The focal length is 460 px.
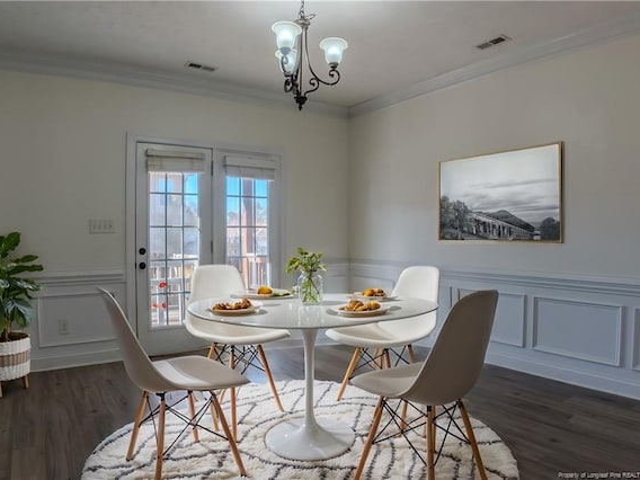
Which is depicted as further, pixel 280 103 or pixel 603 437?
pixel 280 103

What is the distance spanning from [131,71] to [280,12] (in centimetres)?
168

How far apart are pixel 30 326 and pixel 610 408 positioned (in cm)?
417

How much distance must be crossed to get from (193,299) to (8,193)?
1780mm

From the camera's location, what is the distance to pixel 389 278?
478 cm

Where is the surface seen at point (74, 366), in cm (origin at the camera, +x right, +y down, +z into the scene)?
(-200, 103, 377)

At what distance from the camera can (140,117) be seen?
405 centimetres

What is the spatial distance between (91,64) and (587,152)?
3.86m

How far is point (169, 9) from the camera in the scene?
9.50 ft

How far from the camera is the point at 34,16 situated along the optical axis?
298 centimetres

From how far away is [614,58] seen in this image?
3.13 metres

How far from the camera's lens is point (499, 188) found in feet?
12.4

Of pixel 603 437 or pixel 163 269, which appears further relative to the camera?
pixel 163 269

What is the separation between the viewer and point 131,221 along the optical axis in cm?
402

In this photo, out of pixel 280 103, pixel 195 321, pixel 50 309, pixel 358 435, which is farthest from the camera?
pixel 280 103

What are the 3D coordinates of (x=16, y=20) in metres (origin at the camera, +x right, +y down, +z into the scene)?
(-1.99, -1.44, 3.04)

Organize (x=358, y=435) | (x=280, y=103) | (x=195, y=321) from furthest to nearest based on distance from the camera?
1. (x=280, y=103)
2. (x=195, y=321)
3. (x=358, y=435)

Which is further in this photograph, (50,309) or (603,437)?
(50,309)

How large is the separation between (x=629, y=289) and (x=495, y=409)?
1219 mm

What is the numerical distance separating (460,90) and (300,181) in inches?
71.9

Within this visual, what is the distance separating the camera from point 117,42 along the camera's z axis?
134 inches

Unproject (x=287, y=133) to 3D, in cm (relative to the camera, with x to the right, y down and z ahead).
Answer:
(-34, -112, 487)

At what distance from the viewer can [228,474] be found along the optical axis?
6.80 feet
